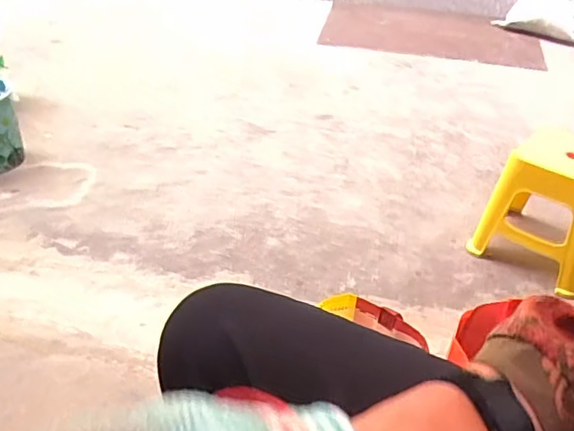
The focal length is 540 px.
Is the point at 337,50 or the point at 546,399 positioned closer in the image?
the point at 546,399

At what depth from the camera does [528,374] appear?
0.878ft

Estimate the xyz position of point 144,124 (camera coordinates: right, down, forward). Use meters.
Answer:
(-0.486, -0.310, 1.876)

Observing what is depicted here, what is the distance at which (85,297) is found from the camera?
118.9 centimetres

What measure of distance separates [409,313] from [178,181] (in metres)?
0.782

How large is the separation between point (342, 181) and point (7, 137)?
97.9 cm

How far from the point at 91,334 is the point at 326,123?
1133mm

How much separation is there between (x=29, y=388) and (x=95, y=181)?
75.7 cm

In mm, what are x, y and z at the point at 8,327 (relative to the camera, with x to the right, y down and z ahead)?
(-555, 225, 1078)

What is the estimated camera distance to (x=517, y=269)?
1.306 meters

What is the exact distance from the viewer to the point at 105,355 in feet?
3.402

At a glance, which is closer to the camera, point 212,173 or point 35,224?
point 35,224

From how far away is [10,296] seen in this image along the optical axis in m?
1.158

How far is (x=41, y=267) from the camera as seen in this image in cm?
125.2

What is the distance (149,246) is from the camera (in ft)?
4.429

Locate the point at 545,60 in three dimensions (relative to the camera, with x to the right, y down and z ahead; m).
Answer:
(1.093, -0.652, 2.283)

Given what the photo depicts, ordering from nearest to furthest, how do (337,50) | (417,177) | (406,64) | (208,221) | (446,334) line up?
(446,334) → (208,221) → (417,177) → (406,64) → (337,50)

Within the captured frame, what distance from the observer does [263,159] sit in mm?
1704

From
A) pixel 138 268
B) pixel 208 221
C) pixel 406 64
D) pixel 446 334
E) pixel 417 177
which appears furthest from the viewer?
pixel 406 64

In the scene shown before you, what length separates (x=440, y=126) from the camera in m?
1.811

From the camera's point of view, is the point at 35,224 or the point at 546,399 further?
the point at 35,224

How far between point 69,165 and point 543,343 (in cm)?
157.8

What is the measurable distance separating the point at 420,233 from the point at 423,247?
6.5 cm
